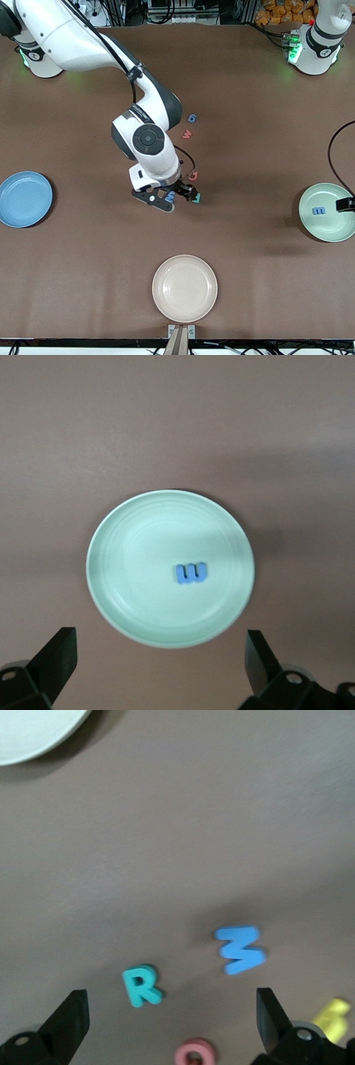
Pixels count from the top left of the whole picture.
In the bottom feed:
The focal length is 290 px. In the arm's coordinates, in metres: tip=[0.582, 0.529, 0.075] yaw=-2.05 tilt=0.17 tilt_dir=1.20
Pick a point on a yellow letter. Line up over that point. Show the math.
Yellow letter: pixel (330, 1019)
Spot straight below the gripper: (192, 949)
Offset right in the picture ≈ 0.109 m
Offset up in the picture ≈ -0.049 m
Picture right, in the arm's axes = (cos(yaw), sin(yaw)) = (cos(-2.05), sin(-2.05)) = (-0.461, -0.887)
Picture up, in the arm's axes = (-sin(yaw), cos(yaw)) = (0.887, -0.461)
Move = offset right × picture right + offset up × picture up = 0.109 × (-0.461, -0.887) + (-0.049) × (0.887, -0.461) = (-0.094, -0.074) m
New position = tip + move = (0.582, 0.529) + (-0.094, -0.074) = (0.488, 0.455) m
Length of the move = √((-0.094)² + (-0.074)²) = 0.120 m
Lined up before moving (within 0.02 m)? 0.120 ≥ 0.02, so no
